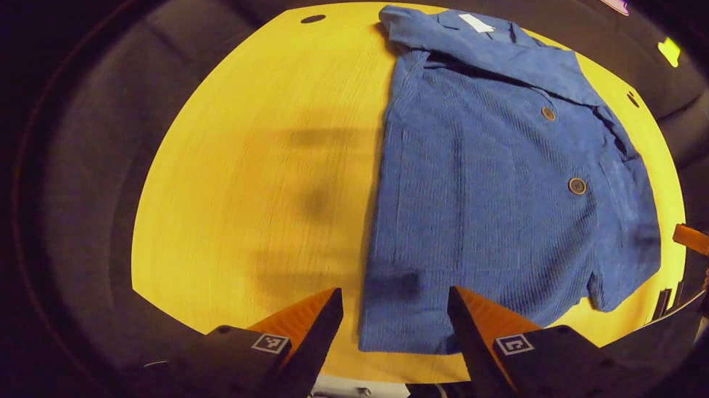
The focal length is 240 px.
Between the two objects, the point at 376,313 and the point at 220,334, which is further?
the point at 376,313

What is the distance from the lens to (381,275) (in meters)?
0.193

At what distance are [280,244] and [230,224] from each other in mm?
74

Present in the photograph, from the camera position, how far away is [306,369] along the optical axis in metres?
0.074

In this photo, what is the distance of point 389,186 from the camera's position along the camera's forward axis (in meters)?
0.215

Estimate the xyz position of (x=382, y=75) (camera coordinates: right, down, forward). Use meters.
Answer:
(0.028, -0.180, 0.260)

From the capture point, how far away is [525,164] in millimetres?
200

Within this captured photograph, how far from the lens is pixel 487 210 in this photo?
0.191 meters

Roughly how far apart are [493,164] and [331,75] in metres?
0.238

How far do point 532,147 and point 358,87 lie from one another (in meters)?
0.223

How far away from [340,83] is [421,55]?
4.48 inches

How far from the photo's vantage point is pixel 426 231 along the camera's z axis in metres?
0.197

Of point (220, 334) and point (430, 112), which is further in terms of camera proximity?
point (430, 112)

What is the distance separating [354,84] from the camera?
26.2 centimetres

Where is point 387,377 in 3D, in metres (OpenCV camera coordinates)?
(0.023, 0.209, 0.172)

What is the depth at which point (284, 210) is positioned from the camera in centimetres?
23.2

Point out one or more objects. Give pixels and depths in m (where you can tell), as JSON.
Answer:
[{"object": "blue garment", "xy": [497, 186], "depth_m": 0.196}, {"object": "worktop", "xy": [256, 162], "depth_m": 0.254}, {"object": "white tag", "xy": [475, 22]}]
